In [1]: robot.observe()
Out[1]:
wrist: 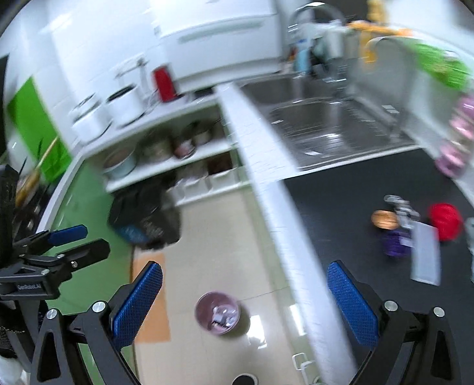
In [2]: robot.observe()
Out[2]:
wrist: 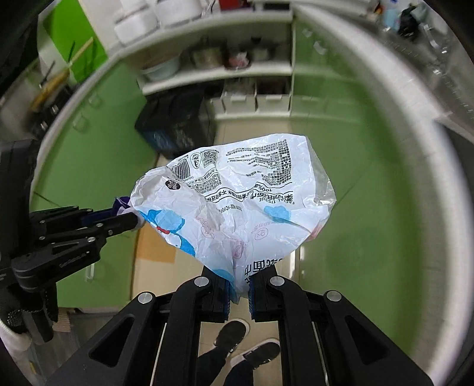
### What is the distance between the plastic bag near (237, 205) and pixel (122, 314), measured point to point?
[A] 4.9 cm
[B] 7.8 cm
[B] 7.8 cm

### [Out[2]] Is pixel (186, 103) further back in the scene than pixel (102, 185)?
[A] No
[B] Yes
[B] Yes

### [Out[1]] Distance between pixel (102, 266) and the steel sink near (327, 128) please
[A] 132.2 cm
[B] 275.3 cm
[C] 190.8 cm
[A] 132.2 cm

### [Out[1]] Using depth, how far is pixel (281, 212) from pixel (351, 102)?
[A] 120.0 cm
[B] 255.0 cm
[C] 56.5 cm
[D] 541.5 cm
[C] 56.5 cm

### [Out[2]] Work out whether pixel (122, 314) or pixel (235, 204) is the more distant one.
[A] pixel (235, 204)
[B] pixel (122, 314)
[A] pixel (235, 204)

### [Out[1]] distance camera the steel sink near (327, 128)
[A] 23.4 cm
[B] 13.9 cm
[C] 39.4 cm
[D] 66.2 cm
[D] 66.2 cm

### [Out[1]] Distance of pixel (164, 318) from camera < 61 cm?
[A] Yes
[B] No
[B] No

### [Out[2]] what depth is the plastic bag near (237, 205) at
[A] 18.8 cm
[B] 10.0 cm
[B] 10.0 cm

